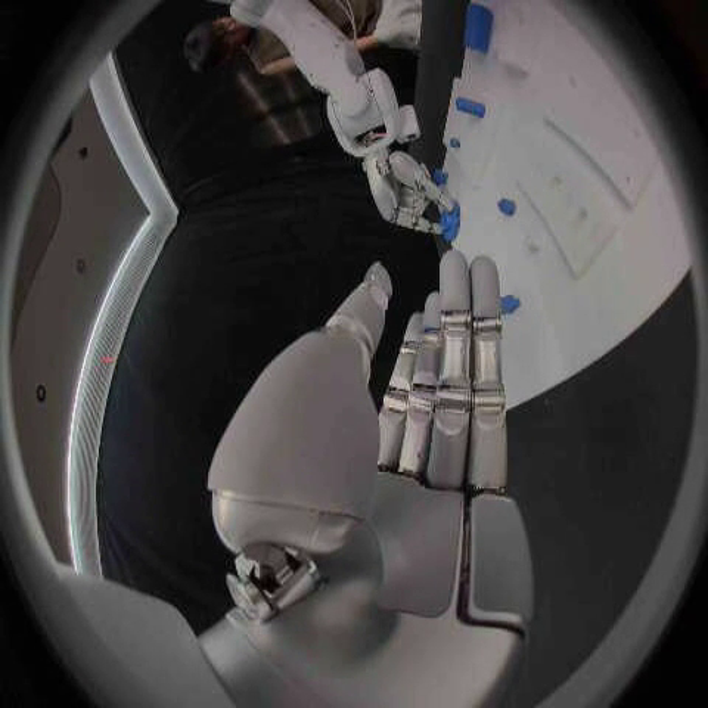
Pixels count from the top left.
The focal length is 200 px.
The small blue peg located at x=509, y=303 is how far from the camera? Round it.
7 in
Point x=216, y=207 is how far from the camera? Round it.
43 in
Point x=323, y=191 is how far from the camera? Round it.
45 in
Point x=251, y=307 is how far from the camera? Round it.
32 in
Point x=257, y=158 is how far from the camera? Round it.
45 in
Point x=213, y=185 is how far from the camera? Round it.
43 in
